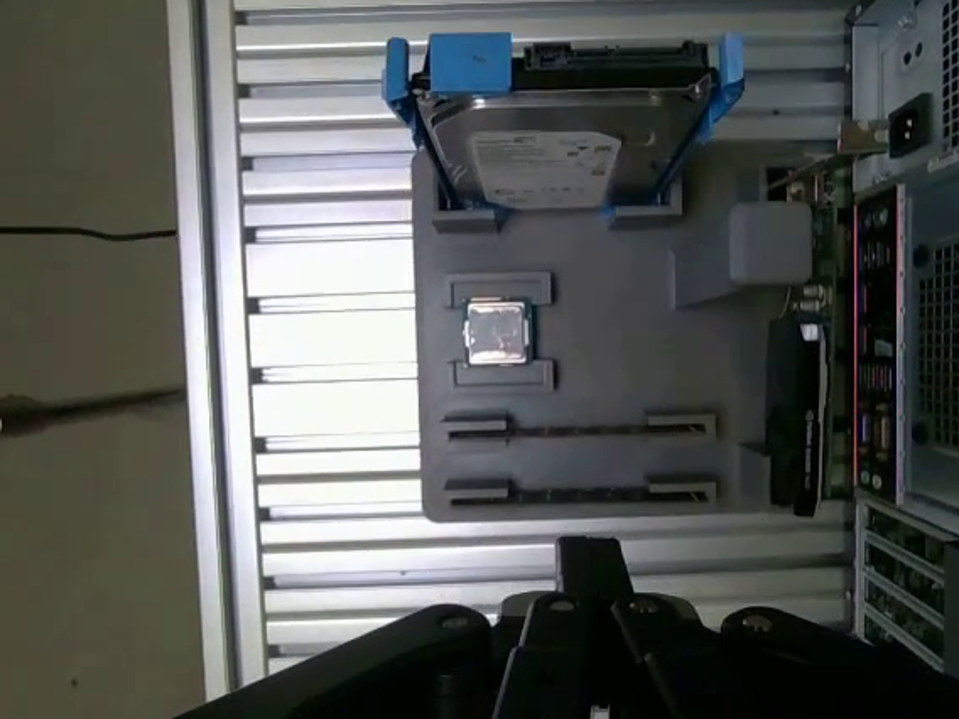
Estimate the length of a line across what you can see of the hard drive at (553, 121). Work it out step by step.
True size ≈ 11.1 cm
Edges: (405, 121), (712, 123)
Apparent size = √((712 − 405)² + (123 − 121)²) = 307 px
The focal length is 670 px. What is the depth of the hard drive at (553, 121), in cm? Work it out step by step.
Distance = focal length × true size ÷ apparent size = 670 × 11.1 ÷ 307 = 24.2 cm
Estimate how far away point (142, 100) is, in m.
1.139
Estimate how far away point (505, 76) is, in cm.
21.1
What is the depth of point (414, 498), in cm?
37.7
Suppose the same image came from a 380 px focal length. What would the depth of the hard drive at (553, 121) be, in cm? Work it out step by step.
Distance = focal length × true size ÷ apparent size = 380 × 11.1 ÷ 307 = 13.7 cm
